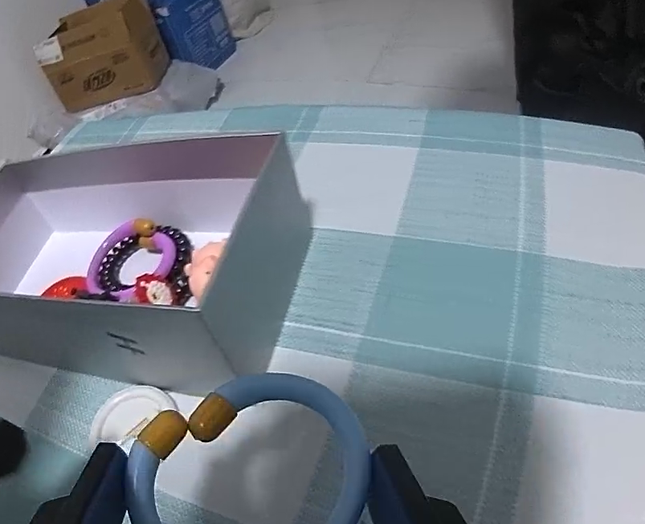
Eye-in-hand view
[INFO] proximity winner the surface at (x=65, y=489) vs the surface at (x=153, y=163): surface at (x=65, y=489)
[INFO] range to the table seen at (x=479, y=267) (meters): 0.218
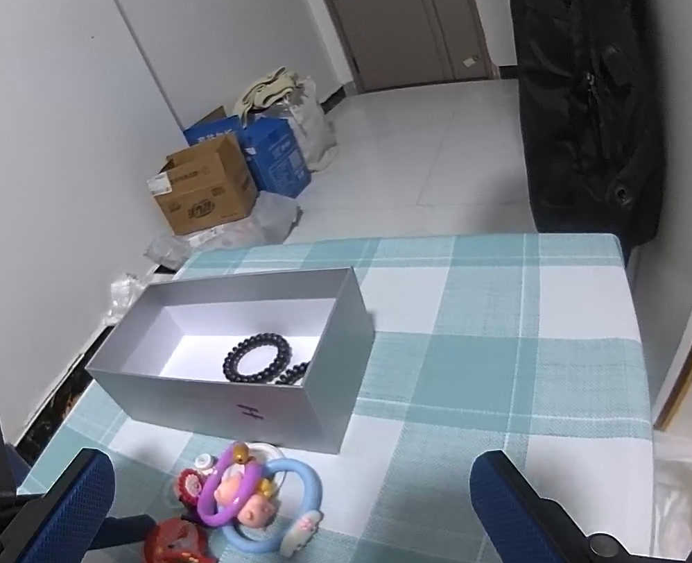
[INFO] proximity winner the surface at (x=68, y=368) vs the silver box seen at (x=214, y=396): silver box seen at (x=214, y=396)
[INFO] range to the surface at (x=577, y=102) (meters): 0.356
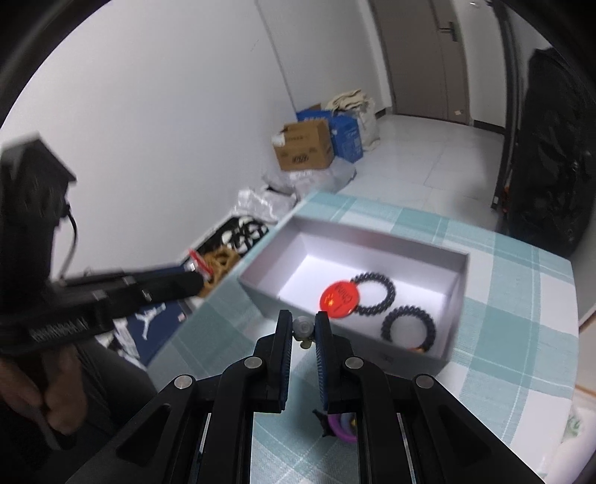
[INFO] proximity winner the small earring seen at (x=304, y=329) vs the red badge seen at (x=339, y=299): small earring
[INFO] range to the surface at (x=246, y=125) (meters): 0.992
